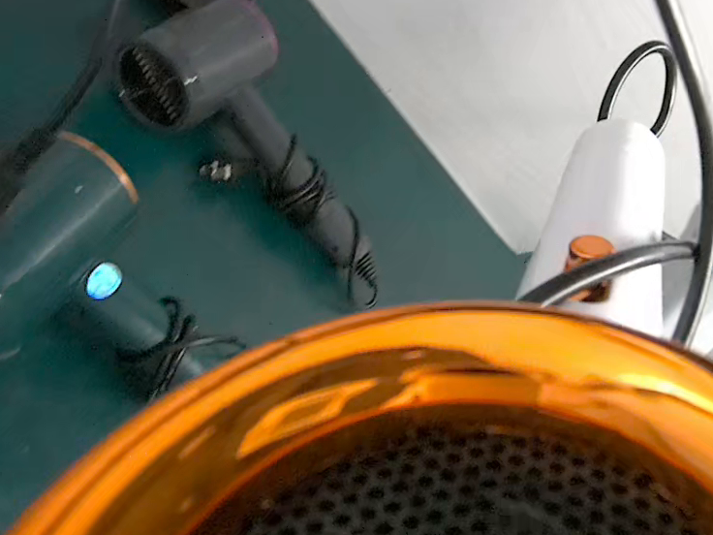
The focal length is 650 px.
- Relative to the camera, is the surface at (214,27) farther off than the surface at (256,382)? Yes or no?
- yes
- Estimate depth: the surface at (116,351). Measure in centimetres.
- about 42.5cm
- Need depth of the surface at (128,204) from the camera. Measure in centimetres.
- about 41.4cm
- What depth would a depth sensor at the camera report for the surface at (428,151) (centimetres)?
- about 77.0cm
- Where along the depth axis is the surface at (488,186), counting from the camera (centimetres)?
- about 82.5cm
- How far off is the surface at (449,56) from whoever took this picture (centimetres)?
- about 76.4cm
